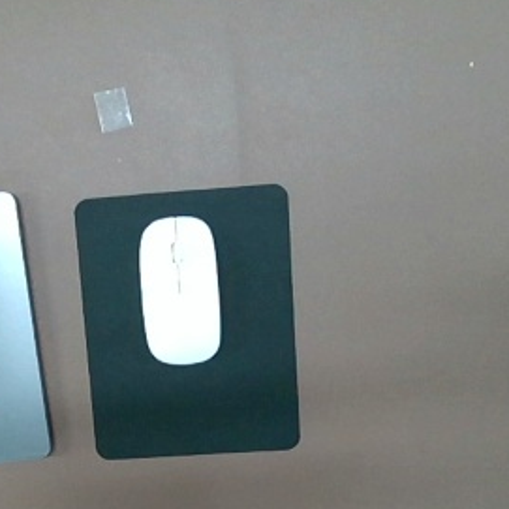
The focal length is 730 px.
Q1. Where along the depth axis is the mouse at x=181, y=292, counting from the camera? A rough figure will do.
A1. ~56 centimeters.

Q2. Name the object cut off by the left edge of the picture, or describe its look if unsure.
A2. A flat silver-grey object with rounded corners

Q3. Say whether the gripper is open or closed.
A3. No gripper is visible

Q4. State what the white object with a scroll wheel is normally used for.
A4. It is used to move a pointer and click on things on a computer screen.

